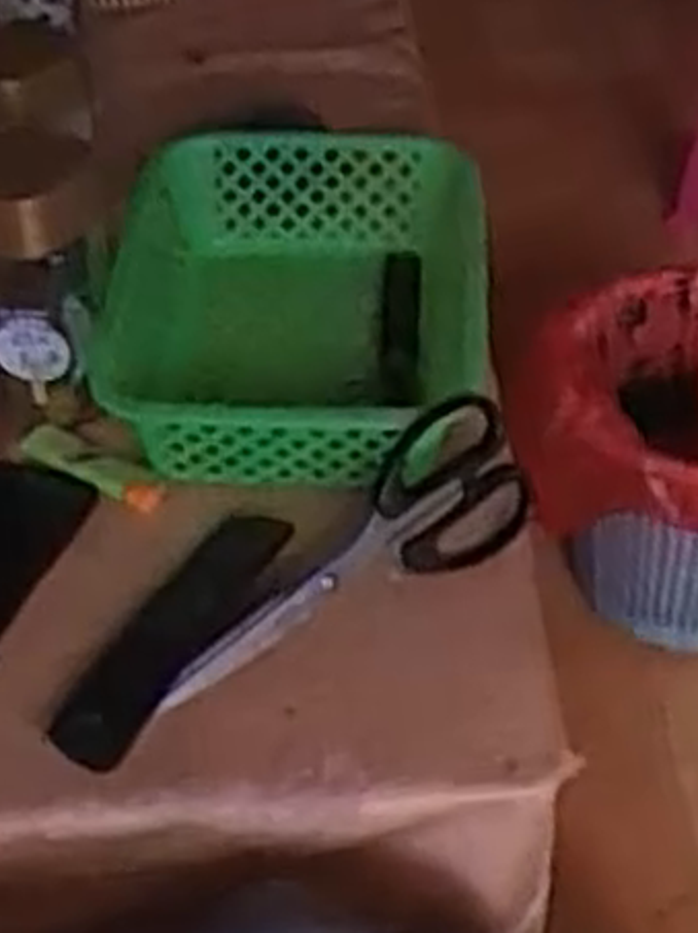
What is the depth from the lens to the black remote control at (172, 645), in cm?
68.1
